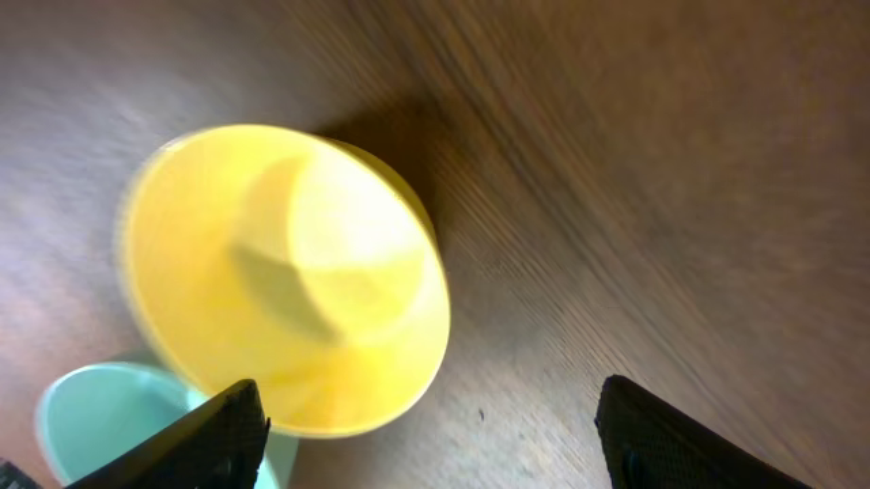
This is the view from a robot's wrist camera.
Prompt: am i left of the green cup at 106,406
Return a boolean.
Response: false

Prompt: am i left of the yellow bowl at 286,284
Return a boolean.
Response: false

Prompt: Estimate how far from the lens the yellow bowl at 286,284 is. Use mm. Number only.
Response: 206

Prompt: The green cup at 106,406: still ahead of the fingertips after they advance 50 millimeters in the direction they face? Return a boolean.
Response: true

